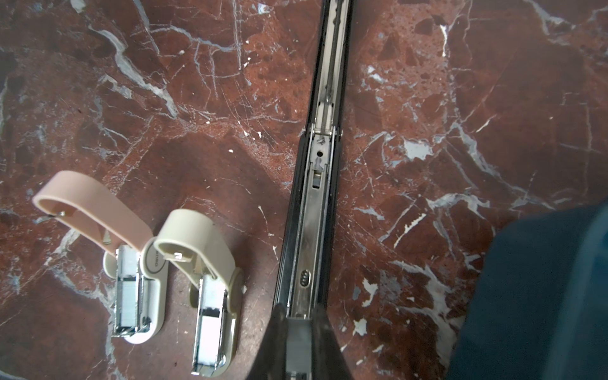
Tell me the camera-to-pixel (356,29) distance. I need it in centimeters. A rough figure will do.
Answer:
about 18 cm
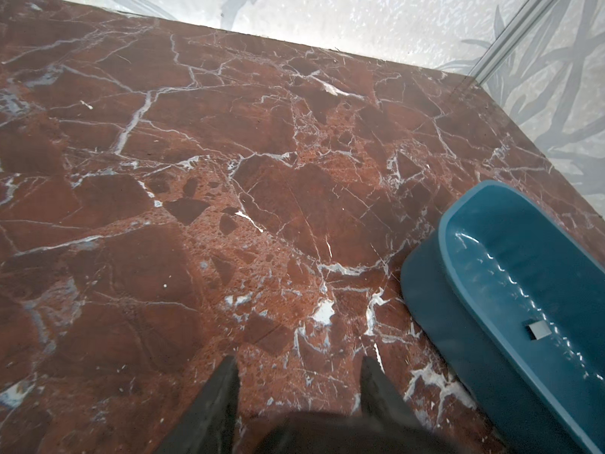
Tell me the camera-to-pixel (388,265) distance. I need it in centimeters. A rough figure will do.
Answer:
about 24 cm
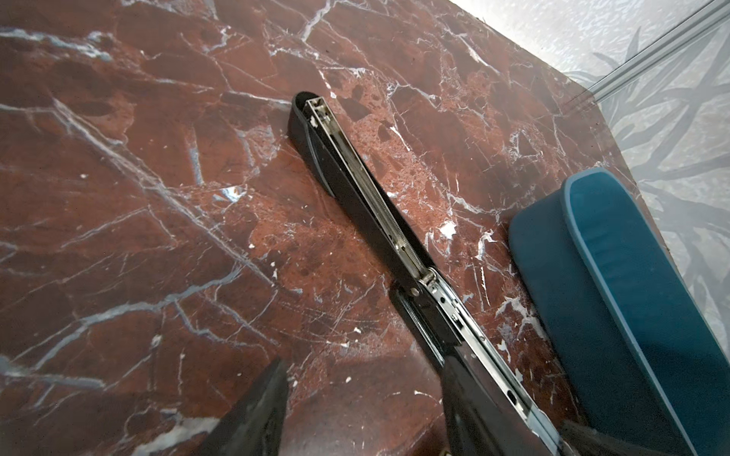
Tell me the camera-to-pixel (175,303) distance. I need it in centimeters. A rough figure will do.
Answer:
about 13 cm
